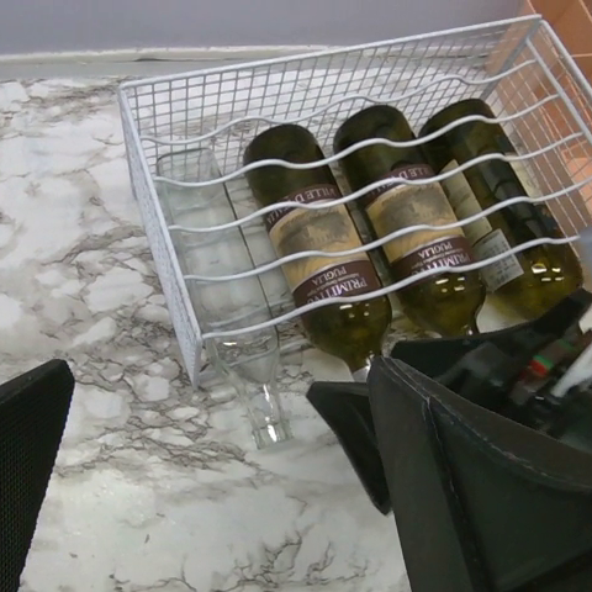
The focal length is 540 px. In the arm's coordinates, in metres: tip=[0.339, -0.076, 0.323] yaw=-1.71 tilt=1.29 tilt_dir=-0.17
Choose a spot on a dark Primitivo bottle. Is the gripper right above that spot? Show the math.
Dark Primitivo bottle: pixel (535, 276)
Spot straight below the gripper: (190, 482)
Gap right in the picture ≈ 0.290 m
Gap up in the picture ≈ 0.164 m
Picture right, in the arm's axes = (cos(yaw), sin(yaw)) = (cos(-1.71), sin(-1.71)) = (-0.139, -0.990)
Picture up, in the arm's axes = (-sin(yaw), cos(yaw)) = (0.990, -0.139)
Move = gap right × picture right + gap up × picture up = 0.290 × (-0.139, -0.990) + 0.164 × (0.990, -0.139) = (0.122, -0.310) m
Target = tip + move = (0.339, -0.076) + (0.122, -0.310) = (0.461, -0.386) m
Length of the move = √(0.122² + (-0.310)²) = 0.333 m
Lined up (within 0.02 m)? 0.333 ≥ 0.02, so no
